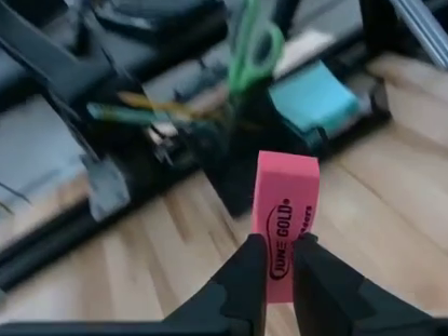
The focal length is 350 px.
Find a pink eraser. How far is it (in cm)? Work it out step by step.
Location: (284, 222)
Edge pixels: (273, 302), (290, 154)
Span in pixels = sqrt((290 - 273)^2 + (302 - 154)^2) = 149 px
Physical span: about 4.5 cm
Depth = focal length * physical span / span in pixels = 350 * 4.5 / 149 = 10.6 cm
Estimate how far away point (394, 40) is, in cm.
46.5
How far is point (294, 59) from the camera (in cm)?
53.6
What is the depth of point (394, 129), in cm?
37.4
